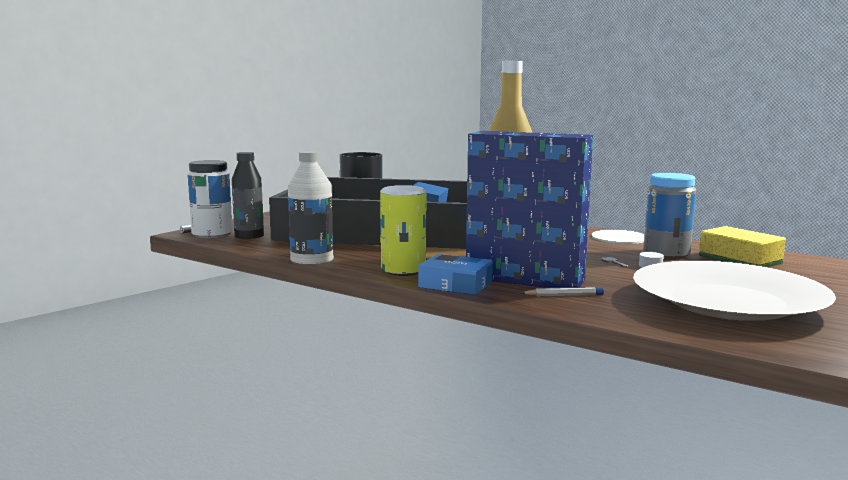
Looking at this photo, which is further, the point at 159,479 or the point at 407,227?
the point at 159,479

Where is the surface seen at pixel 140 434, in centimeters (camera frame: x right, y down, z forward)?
(-87.8, 60.2, 226.4)

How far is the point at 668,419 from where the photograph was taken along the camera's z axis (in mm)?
2378

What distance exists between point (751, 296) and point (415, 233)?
0.452m

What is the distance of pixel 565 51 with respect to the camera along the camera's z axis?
4.792 metres

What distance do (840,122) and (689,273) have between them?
330.5 centimetres

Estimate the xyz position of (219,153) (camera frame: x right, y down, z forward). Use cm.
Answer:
(-108.9, -46.1, 389.3)

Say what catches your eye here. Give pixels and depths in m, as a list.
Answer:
- box [455,274]: 0.965 m
- sponge [742,246]: 1.106 m

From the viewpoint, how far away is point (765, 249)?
1.090 meters

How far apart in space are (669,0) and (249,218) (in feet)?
12.180

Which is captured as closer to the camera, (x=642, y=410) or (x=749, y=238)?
(x=749, y=238)

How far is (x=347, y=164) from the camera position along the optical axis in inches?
60.38

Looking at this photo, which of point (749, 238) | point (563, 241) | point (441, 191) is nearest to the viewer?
point (563, 241)

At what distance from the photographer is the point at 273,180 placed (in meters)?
4.167

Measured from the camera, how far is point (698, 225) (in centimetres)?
435.1

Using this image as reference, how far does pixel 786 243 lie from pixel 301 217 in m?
3.644

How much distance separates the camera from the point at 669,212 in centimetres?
113.0

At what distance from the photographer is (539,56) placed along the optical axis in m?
4.937
